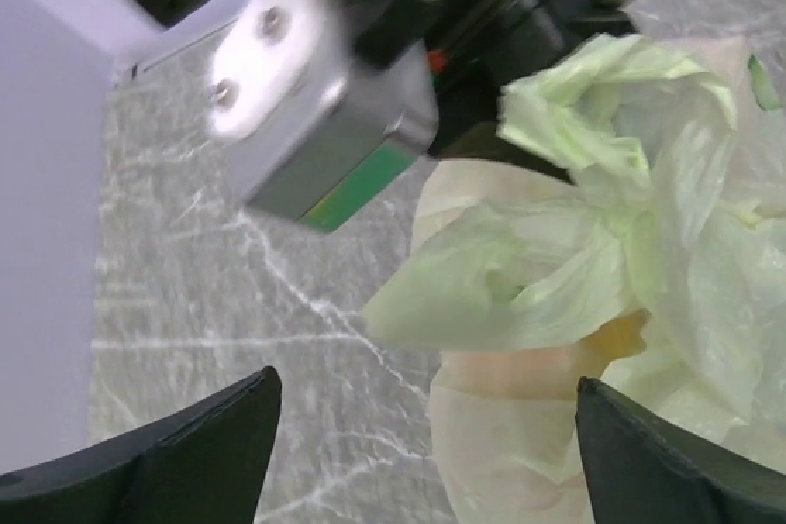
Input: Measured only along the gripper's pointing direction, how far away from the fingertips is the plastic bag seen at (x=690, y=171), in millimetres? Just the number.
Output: 47
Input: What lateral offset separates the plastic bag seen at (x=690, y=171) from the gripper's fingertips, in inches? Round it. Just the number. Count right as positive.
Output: 3
